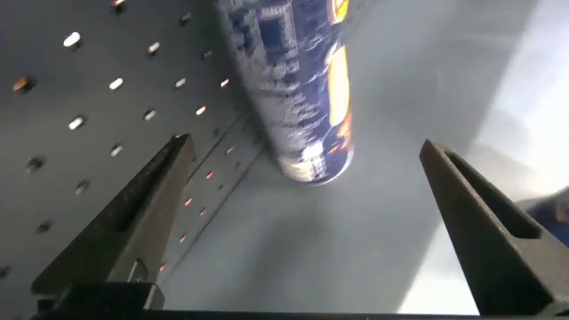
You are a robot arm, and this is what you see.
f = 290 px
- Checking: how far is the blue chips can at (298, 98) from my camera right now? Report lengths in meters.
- 0.157 meters
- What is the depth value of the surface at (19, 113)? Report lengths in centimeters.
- 11.2 centimeters
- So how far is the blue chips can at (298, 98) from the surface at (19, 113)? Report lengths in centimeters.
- 12.1 centimeters
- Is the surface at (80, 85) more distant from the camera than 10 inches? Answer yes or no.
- No
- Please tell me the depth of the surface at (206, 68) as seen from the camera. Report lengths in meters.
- 0.182 meters
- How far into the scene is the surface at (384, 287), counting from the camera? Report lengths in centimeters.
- 19.5 centimeters
